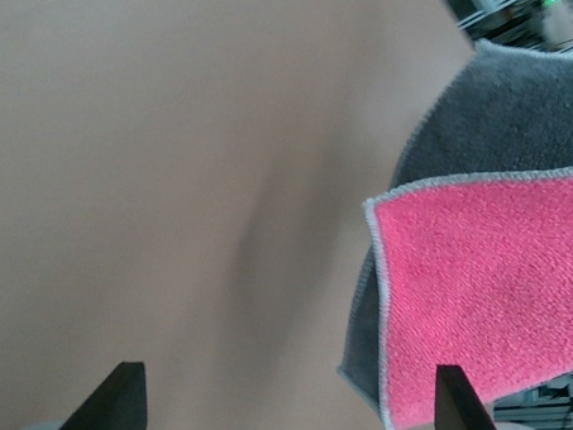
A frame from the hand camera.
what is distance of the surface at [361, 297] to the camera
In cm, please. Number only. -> 29.9
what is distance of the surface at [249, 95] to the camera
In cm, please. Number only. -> 64.2
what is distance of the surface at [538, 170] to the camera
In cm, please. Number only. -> 25.3
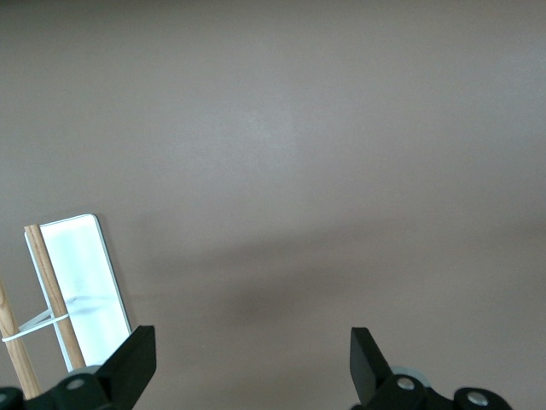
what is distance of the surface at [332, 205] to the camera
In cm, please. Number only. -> 51.2
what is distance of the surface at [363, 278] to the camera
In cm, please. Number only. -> 52.4
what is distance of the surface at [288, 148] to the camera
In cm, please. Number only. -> 50.1
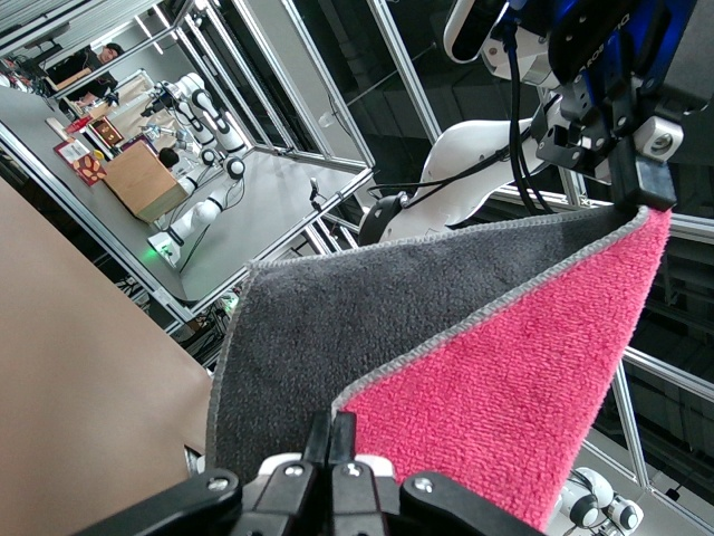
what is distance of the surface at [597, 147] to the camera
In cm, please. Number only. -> 27.5
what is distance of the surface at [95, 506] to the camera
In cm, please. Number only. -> 52.3
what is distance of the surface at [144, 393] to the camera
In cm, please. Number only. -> 89.4
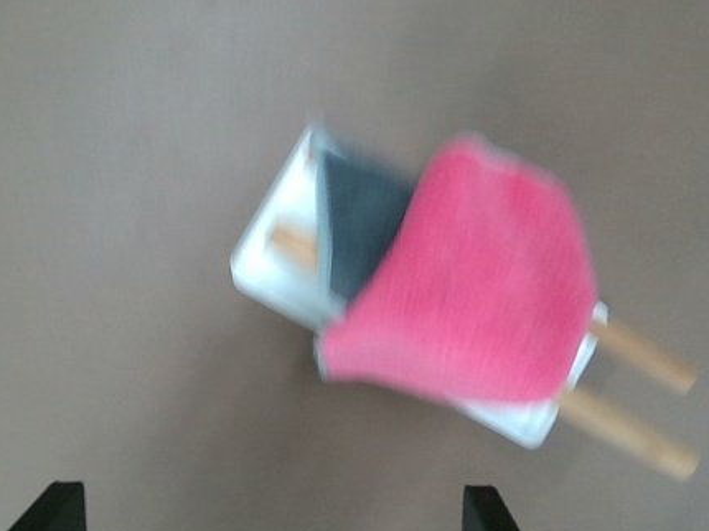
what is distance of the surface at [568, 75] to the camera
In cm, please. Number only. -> 42.6
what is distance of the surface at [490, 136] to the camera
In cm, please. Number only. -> 41.9
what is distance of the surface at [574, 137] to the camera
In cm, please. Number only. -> 43.1
